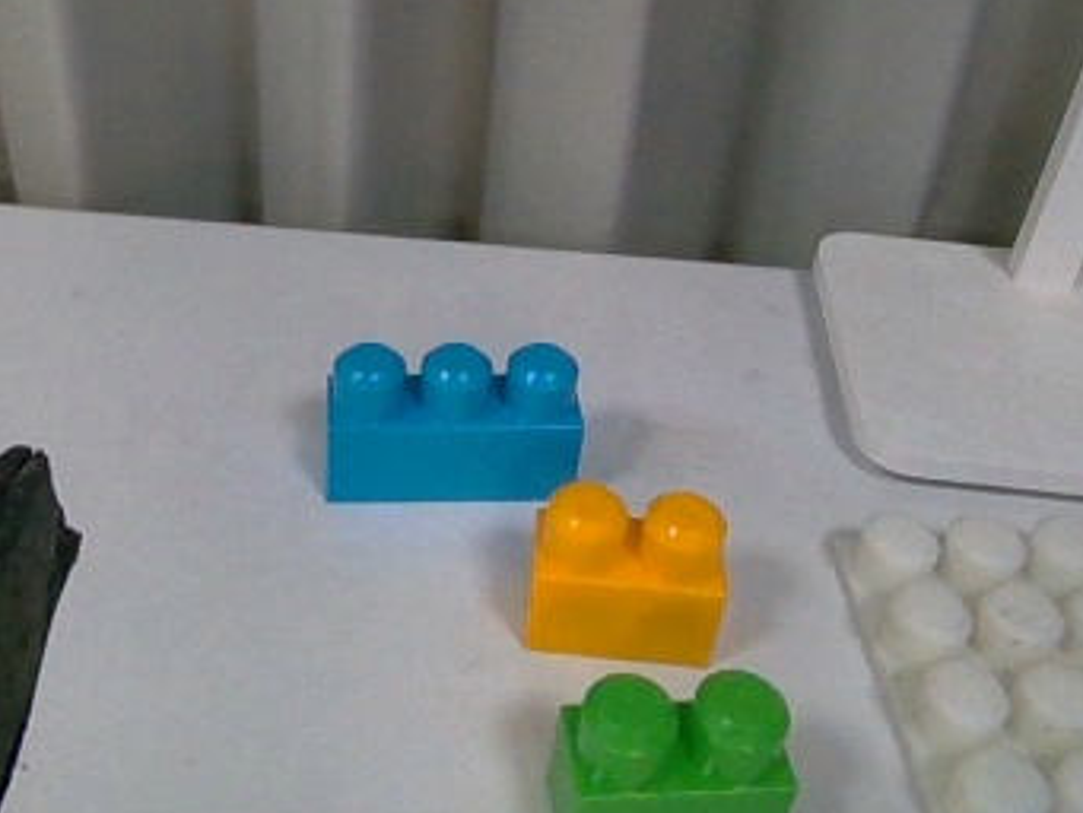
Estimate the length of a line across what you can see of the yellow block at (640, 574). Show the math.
Actual size: about 6.6 cm
Opposite edges: (531, 563), (730, 584)
Size in the image = sqrt((730 - 531)^2 + (584 - 563)^2) = 200 px
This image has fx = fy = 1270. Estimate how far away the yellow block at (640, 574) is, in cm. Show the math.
Depth = focal length * actual size / size in the image = 1270 * 6.6 / 200 = 41.9 cm
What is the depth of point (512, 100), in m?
0.674
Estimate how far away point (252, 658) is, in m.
0.433
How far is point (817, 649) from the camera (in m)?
0.450
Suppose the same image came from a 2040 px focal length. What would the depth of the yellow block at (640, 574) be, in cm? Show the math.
Depth = focal length * actual size / size in the image = 2040 * 6.6 / 200 = 67.3 cm
